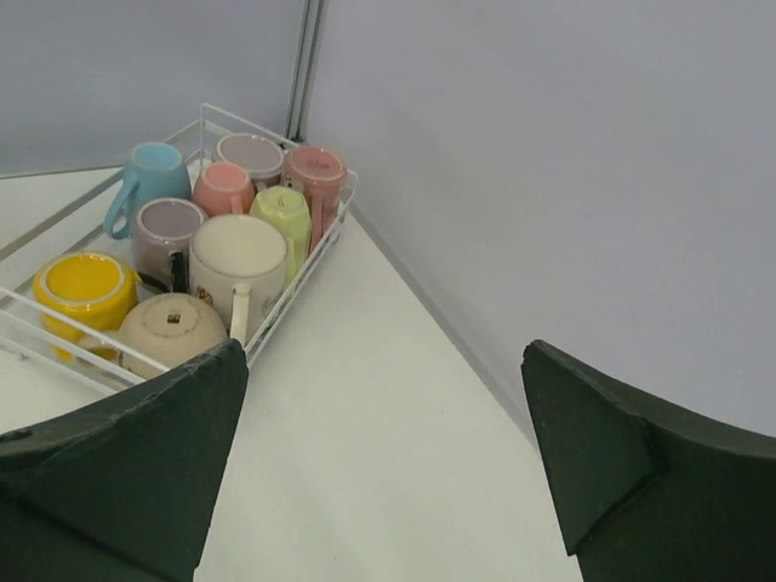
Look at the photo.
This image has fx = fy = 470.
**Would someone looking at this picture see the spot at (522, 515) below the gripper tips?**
yes

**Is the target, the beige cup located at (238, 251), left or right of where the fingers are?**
left

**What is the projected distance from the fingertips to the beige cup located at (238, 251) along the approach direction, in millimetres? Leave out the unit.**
268

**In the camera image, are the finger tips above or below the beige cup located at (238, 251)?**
below

